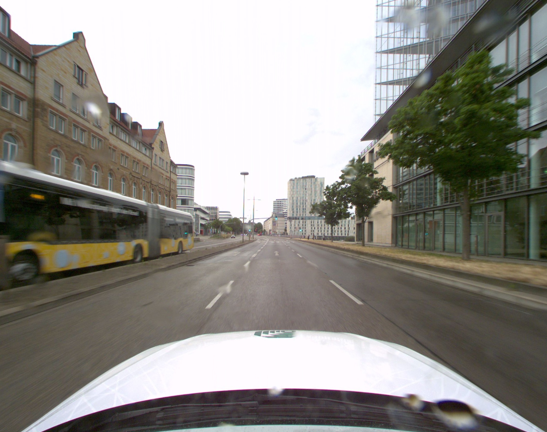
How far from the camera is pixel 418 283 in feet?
25.7

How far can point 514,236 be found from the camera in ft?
66.3

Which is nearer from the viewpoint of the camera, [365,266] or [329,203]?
[365,266]

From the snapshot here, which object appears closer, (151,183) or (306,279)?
(306,279)

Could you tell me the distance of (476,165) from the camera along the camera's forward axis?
12.2m

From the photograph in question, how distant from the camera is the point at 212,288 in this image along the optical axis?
7.29 m

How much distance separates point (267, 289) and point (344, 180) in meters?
23.6

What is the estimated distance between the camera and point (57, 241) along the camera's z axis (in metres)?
7.98

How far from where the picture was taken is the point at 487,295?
613 centimetres

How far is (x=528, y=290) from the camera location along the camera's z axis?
566 centimetres

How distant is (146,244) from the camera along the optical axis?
13.6 meters

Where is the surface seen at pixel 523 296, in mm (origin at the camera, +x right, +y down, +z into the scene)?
(5303, 1690, 5379)

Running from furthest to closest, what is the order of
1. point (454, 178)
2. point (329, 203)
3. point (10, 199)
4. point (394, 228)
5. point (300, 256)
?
point (329, 203), point (394, 228), point (300, 256), point (454, 178), point (10, 199)

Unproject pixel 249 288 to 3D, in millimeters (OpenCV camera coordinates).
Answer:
(-690, 2059, 7235)

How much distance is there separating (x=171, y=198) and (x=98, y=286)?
48993mm

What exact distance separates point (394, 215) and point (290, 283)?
28464 mm

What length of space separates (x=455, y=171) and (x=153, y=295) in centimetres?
1431

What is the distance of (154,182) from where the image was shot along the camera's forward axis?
44.3 m

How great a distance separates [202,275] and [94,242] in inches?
169

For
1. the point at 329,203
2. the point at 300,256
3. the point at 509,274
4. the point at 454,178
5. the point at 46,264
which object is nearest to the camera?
the point at 509,274

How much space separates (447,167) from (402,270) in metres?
6.50

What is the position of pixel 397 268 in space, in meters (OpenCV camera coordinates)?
(5.23, 2.20, 10.77)

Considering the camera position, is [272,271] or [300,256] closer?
[272,271]
